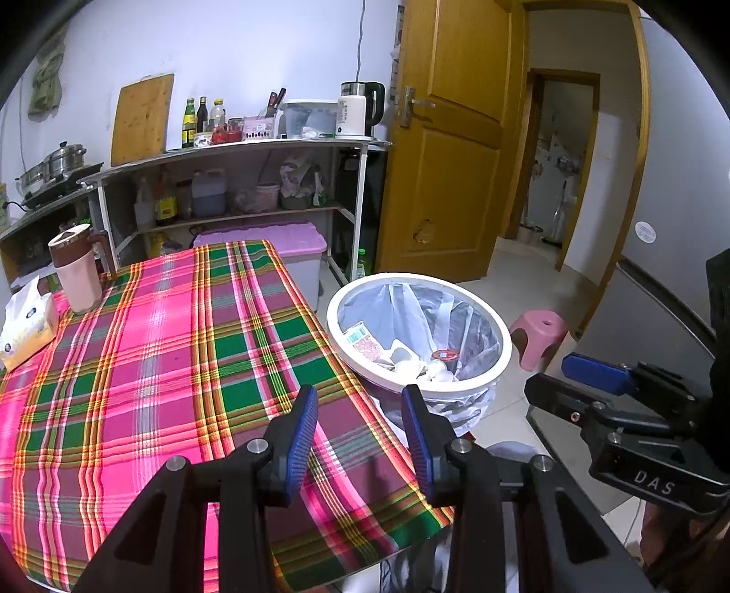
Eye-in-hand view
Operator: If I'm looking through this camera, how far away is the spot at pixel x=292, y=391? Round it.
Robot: 10 in
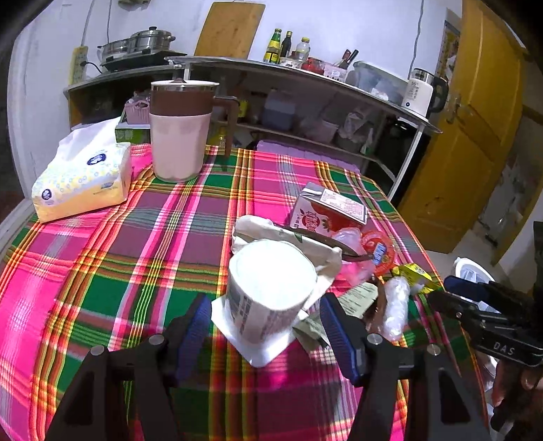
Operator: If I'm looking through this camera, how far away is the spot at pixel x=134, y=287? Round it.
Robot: 6 in
